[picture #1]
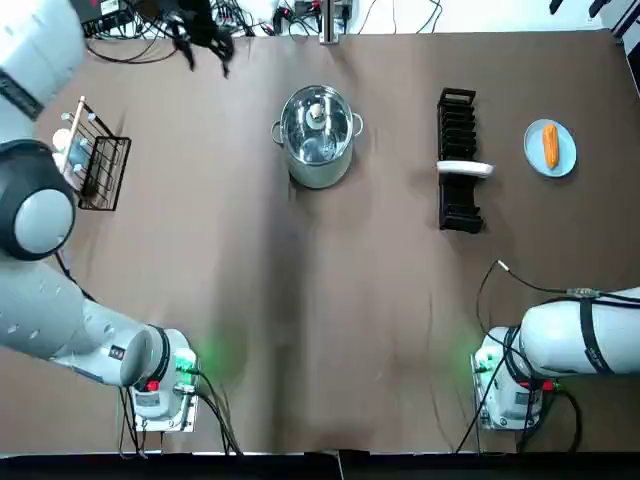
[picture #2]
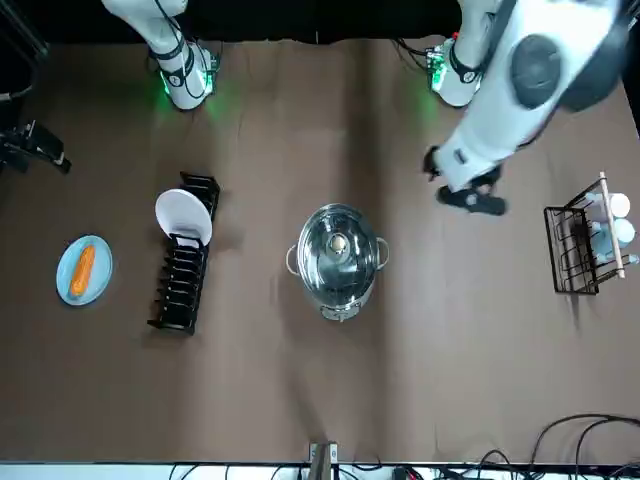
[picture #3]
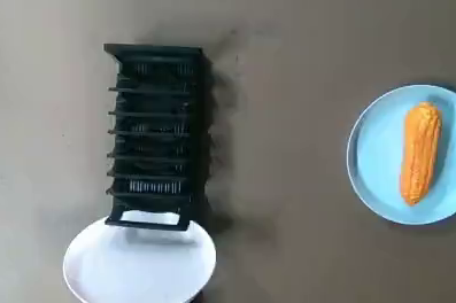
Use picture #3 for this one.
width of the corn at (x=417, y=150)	4.0 centimeters
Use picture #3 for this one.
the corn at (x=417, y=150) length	13.1 centimeters
